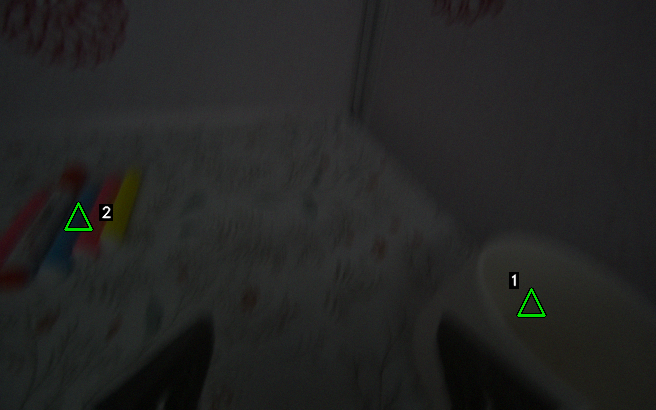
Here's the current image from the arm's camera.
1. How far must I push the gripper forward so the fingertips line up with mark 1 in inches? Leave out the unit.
1.5
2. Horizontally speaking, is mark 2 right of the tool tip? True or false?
False
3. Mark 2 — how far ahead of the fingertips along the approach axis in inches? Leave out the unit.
5.0
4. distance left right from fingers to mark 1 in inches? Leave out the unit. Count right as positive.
5.2
